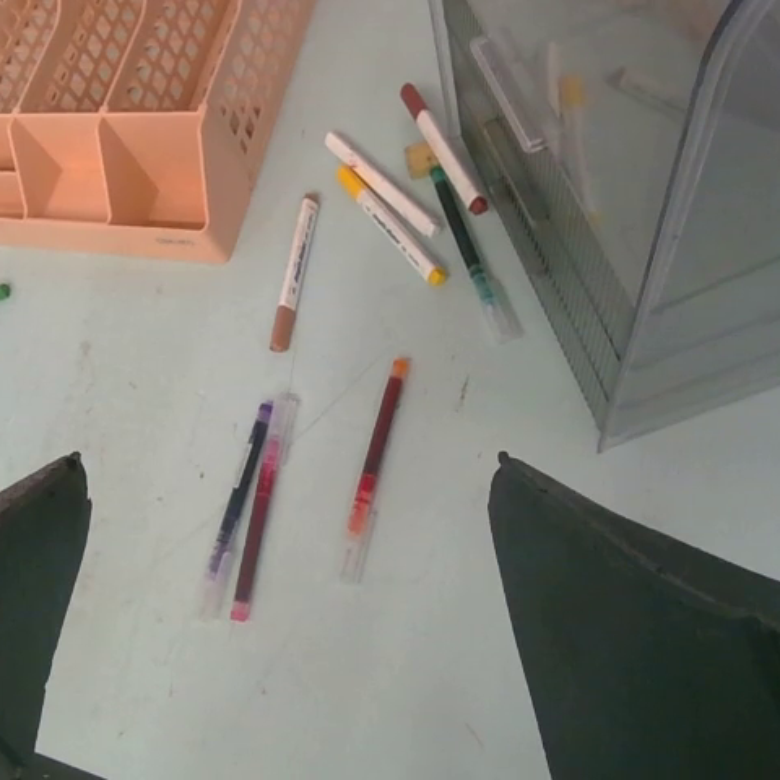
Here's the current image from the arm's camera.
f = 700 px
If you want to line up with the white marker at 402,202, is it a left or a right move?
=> right
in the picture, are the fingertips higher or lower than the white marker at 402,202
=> lower
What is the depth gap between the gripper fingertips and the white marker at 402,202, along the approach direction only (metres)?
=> 0.32 m
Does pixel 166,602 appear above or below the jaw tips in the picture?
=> below
